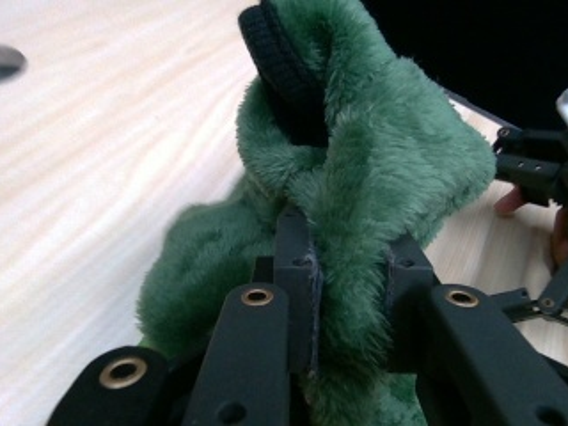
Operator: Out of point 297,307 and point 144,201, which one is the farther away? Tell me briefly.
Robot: Between point 297,307 and point 144,201, the greater distance from the camera belongs to point 144,201.
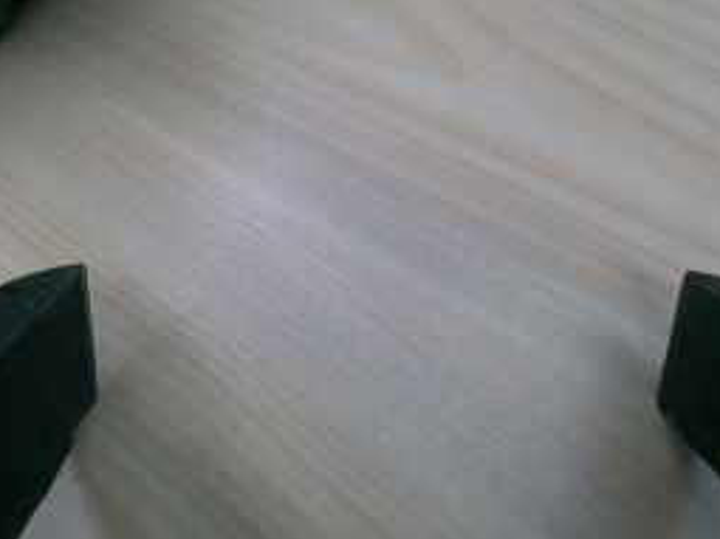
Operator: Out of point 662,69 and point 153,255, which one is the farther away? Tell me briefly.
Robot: Between point 662,69 and point 153,255, the greater distance from the camera belongs to point 662,69.
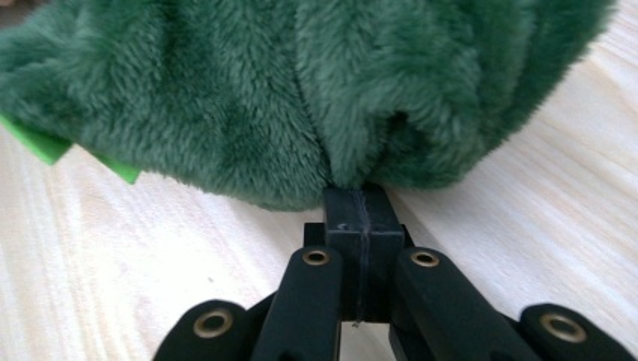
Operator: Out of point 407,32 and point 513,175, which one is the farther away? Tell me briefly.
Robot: Between point 407,32 and point 513,175, the greater distance from the camera belongs to point 513,175.
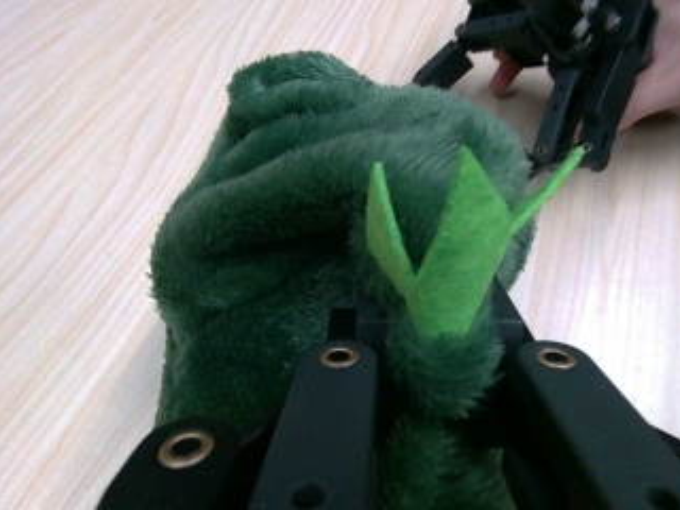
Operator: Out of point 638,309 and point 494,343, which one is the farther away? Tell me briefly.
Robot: Between point 638,309 and point 494,343, the greater distance from the camera belongs to point 638,309.
